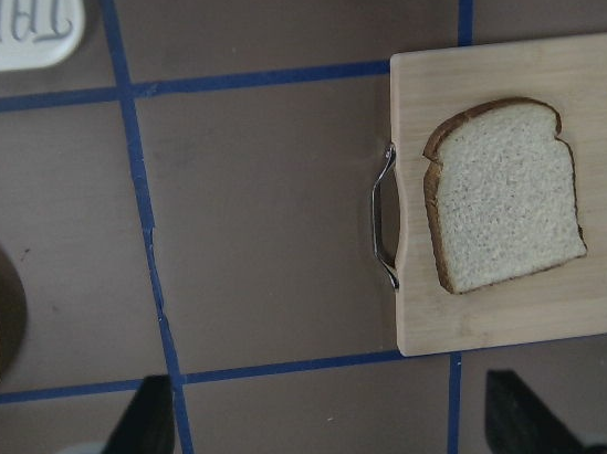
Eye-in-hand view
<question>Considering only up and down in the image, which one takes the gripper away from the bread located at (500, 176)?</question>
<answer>Down.</answer>
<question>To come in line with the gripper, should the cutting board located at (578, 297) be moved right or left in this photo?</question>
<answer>Left.</answer>
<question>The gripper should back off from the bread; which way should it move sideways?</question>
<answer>Left.</answer>
